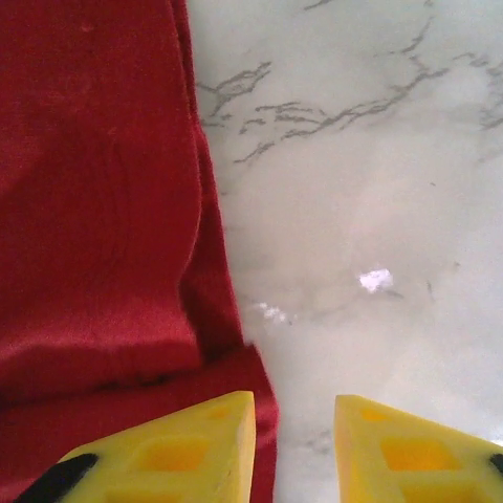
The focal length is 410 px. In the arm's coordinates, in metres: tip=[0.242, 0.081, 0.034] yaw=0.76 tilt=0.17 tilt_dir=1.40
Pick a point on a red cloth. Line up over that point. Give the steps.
Red cloth: pixel (99, 324)
Where the gripper would land: (283, 347)
Offset right in the image ~ -0.045 m
Offset up in the image ~ 0.018 m
Image right, in the arm's axes = (cos(yaw), sin(yaw)) = (cos(0.76), sin(0.76)) = (0.725, 0.689)
Image up, in the arm's axes = (-sin(yaw), cos(yaw)) = (-0.689, 0.725)
Move = offset right * image right + offset up * image up = -0.045 * (0.725, 0.689) + 0.018 * (-0.689, 0.725) = (-0.045, -0.018) m
Goal = tip + move = (0.242, 0.081) + (-0.045, -0.018) = (0.197, 0.063) m
Length of the move = sqrt((-0.045)**2 + (-0.018)**2) = 0.048 m
Already lined up (within 0.02 m)? 0.048 >= 0.02, so no
